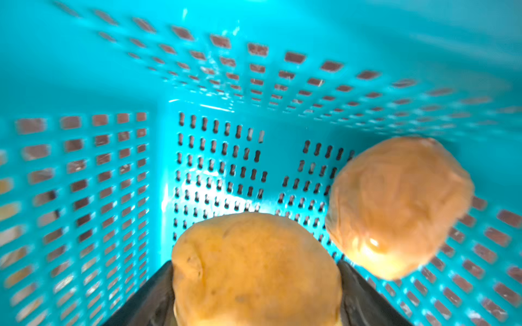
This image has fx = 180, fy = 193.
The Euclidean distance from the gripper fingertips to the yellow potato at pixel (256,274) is 0.024 m.
